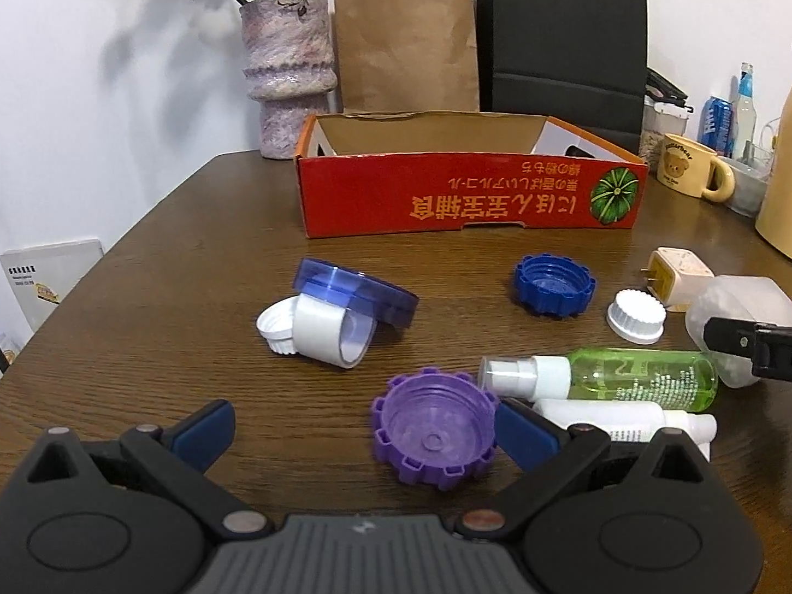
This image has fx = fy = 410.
If the green spray bottle at 614,375 and the blue round lid traded places, would the green spray bottle at 614,375 end up to the left or right of the blue round lid?
Answer: left
Which way should the green spray bottle at 614,375 be pushed to move it toward the nearest side edge of the photo, right or left?
Answer: right
Setting something down next to the white ribbed cap at 636,315 but not between the white ribbed cap at 636,315 and the white tape roll, which side of the white ribbed cap at 636,315 should it go, left or right?
Answer: right
If a pan meant to centre the white bottle at 620,419 went the wrong way, which edge of the view would the white bottle at 620,419 drift toward, left or right?
Answer: right
Using the usual image convention with the origin at the top-left corner, which has a greater row index: the purple cap at 434,441 or the white tape roll?
Answer: the purple cap
If a text caption were centered exactly between the blue round lid and the white bottle at 620,419, on which side of the caption would the white bottle at 620,419 be: right or left?
Answer: right
